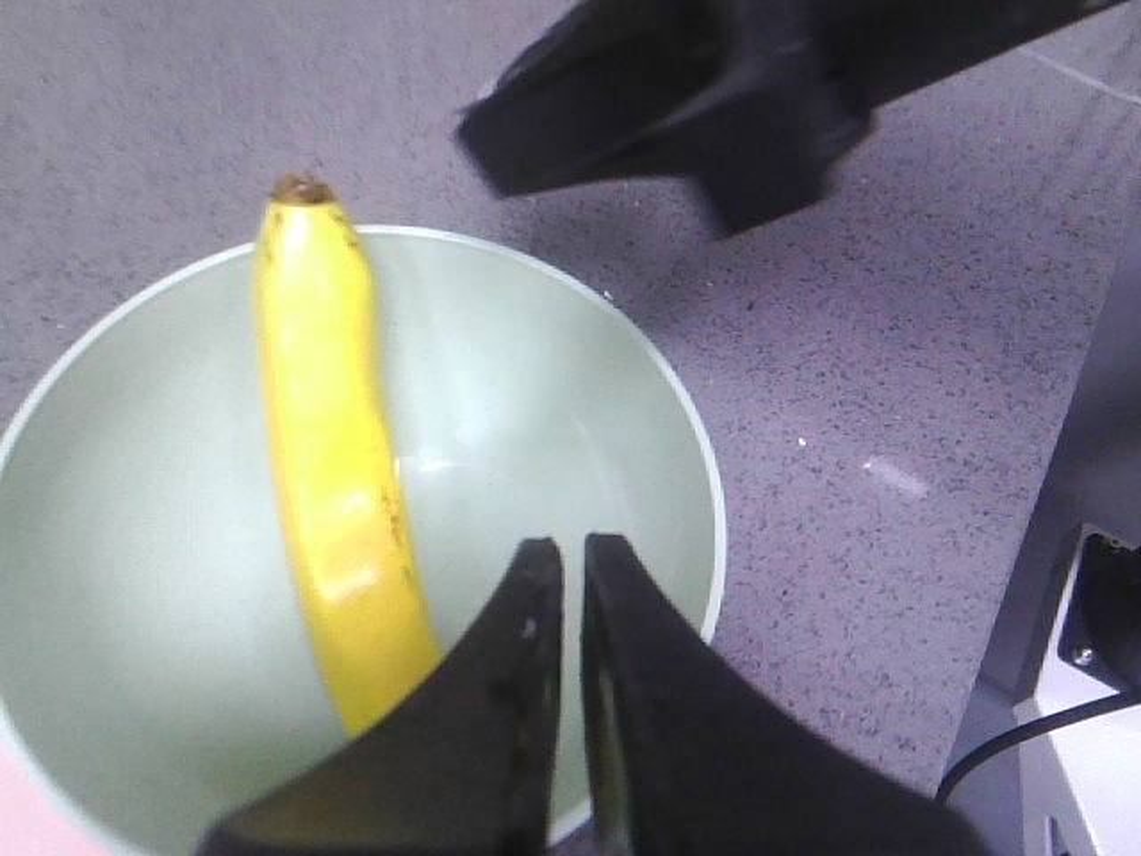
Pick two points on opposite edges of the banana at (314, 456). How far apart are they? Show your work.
True size ≈ 3.6 cm
Edge pixels: (271, 465), (390, 443)
Size in pixels = √((390 − 271)² + (465 − 443)²) = 121 px
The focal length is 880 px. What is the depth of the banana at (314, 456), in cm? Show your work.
Depth = focal length × true size ÷ size in pixels = 880 × 3.6 ÷ 121 = 26.2 cm
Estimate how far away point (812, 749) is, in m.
0.065
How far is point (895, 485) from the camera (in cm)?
37.4
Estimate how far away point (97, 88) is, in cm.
43.8
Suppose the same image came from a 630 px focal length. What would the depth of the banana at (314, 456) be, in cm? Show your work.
Depth = focal length × true size ÷ size in pixels = 630 × 3.6 ÷ 121 = 18.7 cm
